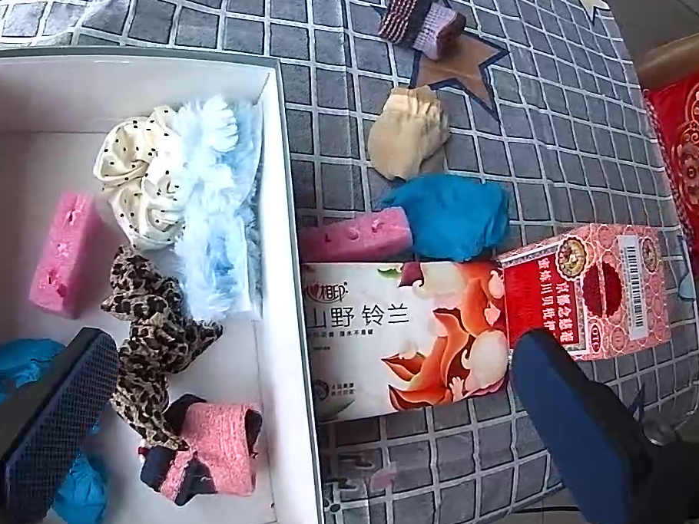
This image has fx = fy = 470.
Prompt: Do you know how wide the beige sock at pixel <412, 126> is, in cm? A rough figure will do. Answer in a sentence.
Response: To fit around the beige sock at pixel <412, 126>, the fingers should spread 5 cm.

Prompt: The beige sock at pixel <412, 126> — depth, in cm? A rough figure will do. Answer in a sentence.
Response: Relative to the camera, the beige sock at pixel <412, 126> sits at a depth of 35 cm.

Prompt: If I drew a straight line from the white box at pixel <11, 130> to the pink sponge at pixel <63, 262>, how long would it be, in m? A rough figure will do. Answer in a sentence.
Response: The 3D distance between the white box at pixel <11, 130> and the pink sponge at pixel <63, 262> comes to 0.12 m.

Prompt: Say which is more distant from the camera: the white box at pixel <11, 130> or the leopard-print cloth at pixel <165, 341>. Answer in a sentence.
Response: Of the pair the white box at pixel <11, 130> and the leopard-print cloth at pixel <165, 341>, the one farther out is the white box.

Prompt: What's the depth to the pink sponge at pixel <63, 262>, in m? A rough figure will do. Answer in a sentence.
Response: Relative to the camera, the pink sponge at pixel <63, 262> sits at a depth of 0.23 m.

